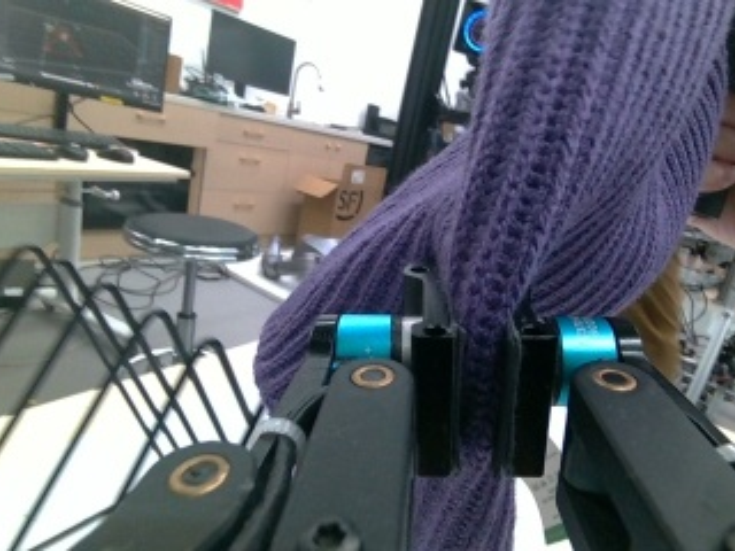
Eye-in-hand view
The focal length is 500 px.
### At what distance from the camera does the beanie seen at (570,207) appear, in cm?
8.8 cm

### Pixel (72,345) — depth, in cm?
179.9 cm

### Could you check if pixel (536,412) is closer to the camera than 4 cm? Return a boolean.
false

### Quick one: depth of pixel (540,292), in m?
0.123 m

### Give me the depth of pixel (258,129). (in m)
3.028 m

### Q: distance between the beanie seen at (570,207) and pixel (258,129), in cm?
313.4 cm

